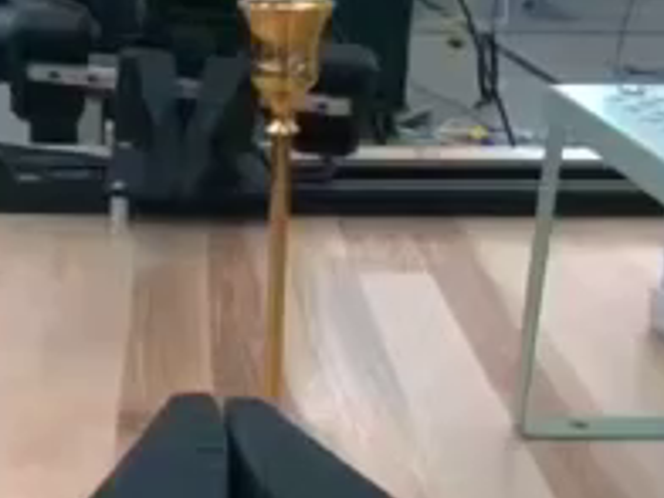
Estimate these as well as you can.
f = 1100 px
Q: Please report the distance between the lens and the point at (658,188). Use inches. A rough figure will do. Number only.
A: 14
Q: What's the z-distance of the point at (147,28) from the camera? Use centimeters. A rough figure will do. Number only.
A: 57
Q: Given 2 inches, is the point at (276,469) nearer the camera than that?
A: no
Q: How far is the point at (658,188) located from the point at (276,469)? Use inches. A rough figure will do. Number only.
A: 11
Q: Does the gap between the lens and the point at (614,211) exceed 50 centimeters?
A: yes
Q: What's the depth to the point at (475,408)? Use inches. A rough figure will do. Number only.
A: 20
